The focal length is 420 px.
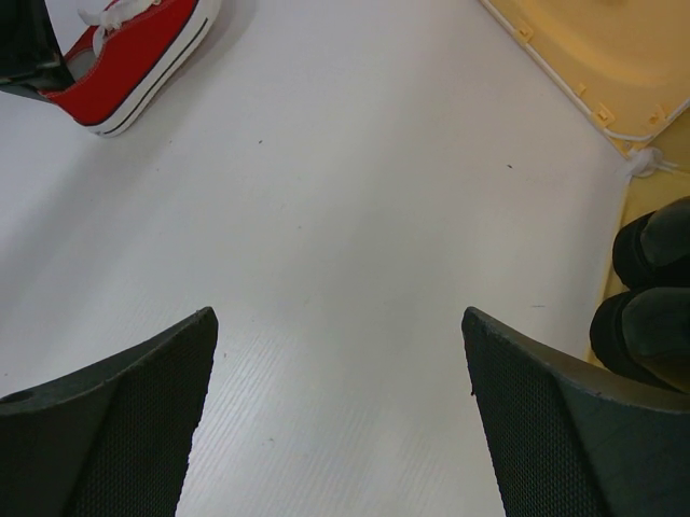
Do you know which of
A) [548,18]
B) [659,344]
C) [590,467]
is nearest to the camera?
[590,467]

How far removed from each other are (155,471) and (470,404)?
29.8 centimetres

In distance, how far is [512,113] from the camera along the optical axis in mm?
435

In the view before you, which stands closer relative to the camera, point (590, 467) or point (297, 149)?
point (590, 467)

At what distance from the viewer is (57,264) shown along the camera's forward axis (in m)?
0.41

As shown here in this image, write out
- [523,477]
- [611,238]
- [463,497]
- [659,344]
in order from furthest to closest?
[611,238] → [463,497] → [659,344] → [523,477]

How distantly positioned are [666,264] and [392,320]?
0.22 m

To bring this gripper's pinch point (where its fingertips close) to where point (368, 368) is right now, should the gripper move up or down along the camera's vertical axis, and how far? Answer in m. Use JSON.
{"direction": "down", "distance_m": 0.073}

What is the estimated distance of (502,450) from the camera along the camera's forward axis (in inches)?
4.41

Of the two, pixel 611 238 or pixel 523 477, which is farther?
pixel 611 238

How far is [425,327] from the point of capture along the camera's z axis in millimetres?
370

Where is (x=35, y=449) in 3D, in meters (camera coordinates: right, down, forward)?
(-0.045, 0.028, 0.061)

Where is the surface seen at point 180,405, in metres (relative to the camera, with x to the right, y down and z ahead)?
(-0.045, 0.040, 0.115)

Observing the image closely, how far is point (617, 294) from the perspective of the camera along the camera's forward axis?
35.8 cm

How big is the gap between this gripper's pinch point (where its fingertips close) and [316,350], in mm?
230

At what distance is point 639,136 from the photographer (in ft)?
1.25

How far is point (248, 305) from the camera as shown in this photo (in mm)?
388

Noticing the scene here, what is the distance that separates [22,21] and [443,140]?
39.1 centimetres

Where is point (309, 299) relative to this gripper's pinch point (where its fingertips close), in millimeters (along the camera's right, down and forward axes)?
(-28, 16, 236)

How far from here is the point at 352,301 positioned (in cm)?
38.2

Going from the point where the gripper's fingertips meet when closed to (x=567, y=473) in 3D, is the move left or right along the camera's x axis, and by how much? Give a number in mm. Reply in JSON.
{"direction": "right", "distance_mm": 45}

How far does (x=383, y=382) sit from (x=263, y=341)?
11.1cm

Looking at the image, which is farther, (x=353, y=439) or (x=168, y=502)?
(x=353, y=439)

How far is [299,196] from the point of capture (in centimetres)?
42.0

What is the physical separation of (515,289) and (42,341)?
17.33 inches

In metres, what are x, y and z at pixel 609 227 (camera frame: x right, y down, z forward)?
(0.249, -0.030, 0.389)

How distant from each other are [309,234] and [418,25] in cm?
28.4
